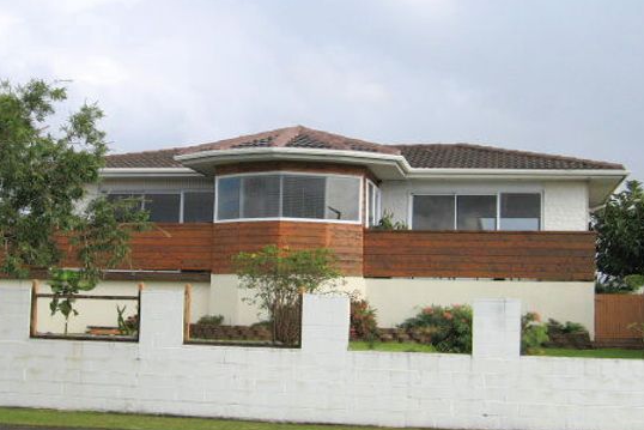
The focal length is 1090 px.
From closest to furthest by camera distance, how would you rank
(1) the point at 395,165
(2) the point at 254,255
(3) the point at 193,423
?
1. (3) the point at 193,423
2. (2) the point at 254,255
3. (1) the point at 395,165

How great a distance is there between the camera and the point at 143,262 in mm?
26009

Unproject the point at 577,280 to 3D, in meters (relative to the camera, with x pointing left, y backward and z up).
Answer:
(-5.68, -24.61, -1.46)

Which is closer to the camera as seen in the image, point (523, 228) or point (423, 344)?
point (423, 344)

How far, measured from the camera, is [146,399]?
17401mm

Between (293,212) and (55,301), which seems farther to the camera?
(293,212)

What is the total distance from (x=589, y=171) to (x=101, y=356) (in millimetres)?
13171

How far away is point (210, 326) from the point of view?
949 inches

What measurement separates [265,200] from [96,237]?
8598 mm

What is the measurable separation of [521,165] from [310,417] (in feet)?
38.5

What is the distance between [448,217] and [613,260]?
23.9 ft

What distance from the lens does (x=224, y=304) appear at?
2485 centimetres

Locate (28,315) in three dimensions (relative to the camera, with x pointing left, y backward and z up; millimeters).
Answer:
(4854, -17927, -1663)

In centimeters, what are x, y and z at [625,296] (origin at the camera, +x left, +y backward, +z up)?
(-663, -2425, -178)

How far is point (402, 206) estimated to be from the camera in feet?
90.0

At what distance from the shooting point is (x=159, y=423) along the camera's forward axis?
54.1 ft

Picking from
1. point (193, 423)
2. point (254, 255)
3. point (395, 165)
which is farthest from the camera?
point (395, 165)

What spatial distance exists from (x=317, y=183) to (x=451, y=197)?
4.16 metres

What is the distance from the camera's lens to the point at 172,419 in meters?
16.9

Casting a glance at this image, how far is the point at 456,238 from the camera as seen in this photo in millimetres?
25072

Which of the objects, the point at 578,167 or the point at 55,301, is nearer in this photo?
the point at 55,301

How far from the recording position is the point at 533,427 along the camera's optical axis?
16.3m

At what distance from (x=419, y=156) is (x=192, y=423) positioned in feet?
45.2
